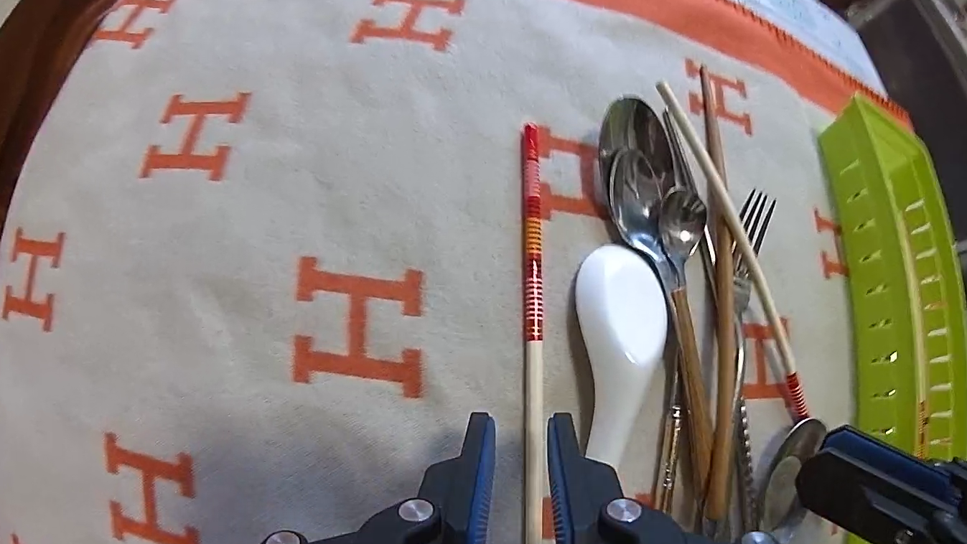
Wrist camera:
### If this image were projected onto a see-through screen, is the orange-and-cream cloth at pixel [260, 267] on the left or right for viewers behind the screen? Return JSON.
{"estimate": "right"}

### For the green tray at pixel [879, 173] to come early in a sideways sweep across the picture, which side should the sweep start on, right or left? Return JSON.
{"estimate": "right"}

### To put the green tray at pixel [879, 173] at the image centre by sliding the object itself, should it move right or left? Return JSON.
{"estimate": "left"}

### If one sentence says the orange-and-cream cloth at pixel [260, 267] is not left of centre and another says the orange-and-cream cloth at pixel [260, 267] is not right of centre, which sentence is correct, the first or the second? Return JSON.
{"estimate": "the second"}

